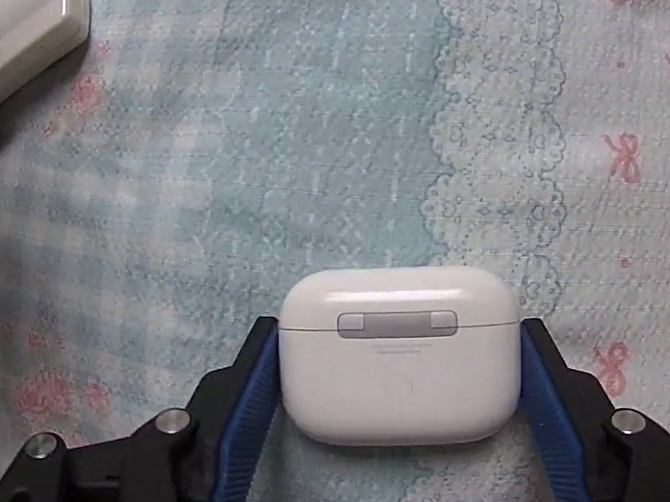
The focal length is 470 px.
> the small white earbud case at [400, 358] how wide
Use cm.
5.5
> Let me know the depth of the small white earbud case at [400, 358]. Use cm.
9.8
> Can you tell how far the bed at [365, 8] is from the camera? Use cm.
13.2
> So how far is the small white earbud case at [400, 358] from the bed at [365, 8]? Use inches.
3.9
